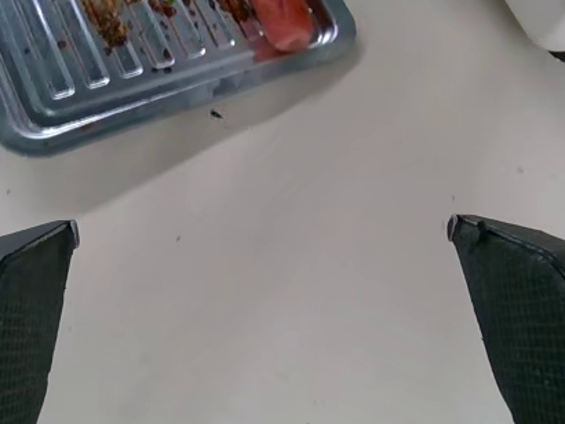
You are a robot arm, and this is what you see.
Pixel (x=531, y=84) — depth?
25.1 centimetres
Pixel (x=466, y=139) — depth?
23.8 centimetres
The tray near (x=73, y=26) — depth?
20.2 centimetres
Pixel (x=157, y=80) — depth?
20.3 centimetres
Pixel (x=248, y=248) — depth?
20.7 centimetres
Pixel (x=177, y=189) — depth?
21.2 centimetres
